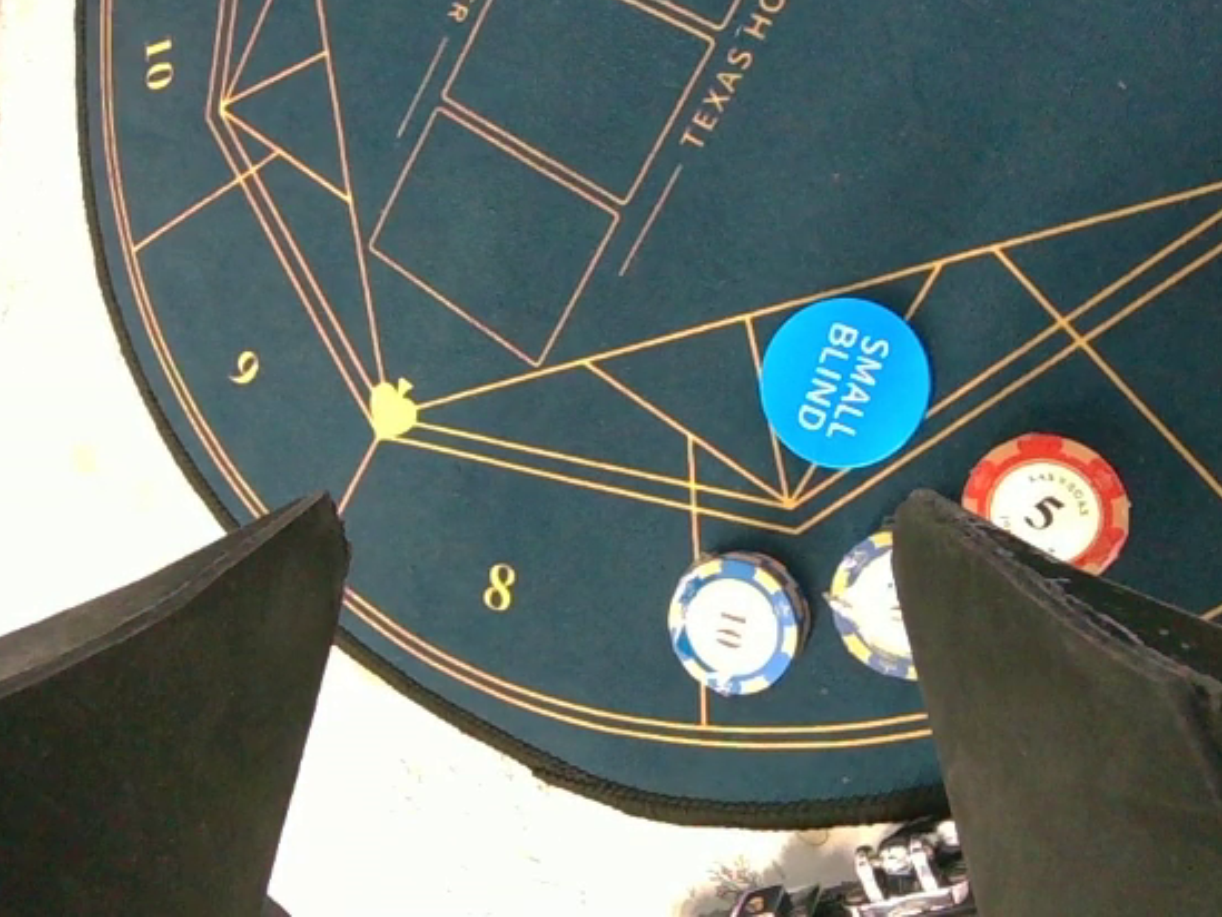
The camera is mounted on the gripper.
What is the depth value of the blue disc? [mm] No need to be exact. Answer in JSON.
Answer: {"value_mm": 283}
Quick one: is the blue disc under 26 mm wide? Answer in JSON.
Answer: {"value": false}
